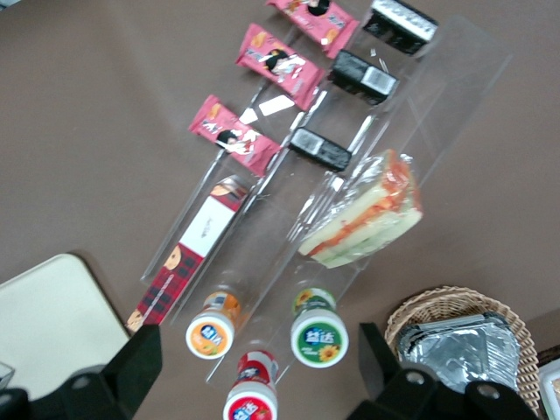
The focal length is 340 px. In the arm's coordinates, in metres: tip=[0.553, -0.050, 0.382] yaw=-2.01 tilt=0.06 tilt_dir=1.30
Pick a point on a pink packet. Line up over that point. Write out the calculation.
Pink packet: at (263, 52)
Spot straight below the gripper: (292, 210)
Error right in the image ≈ -0.033 m
Error up in the image ≈ 0.220 m
Image right, in the arm's axes = (cos(yaw), sin(yaw)) = (cos(-2.01), sin(-2.01)) = (-0.425, -0.905)
Image up, in the arm's axes = (-sin(yaw), cos(yaw)) = (0.905, -0.425)
Move = error right * image right + error up * image up = -0.033 * (-0.425, -0.905) + 0.220 * (0.905, -0.425) = (0.213, -0.064) m
Goal = tip + move = (0.553, -0.050) + (0.213, -0.064) = (0.766, -0.114) m
Length of the move = sqrt(0.213^2 + (-0.064)^2) = 0.222 m
Lined up before the move (within 0.02 m)? 0.222 >= 0.02, so no
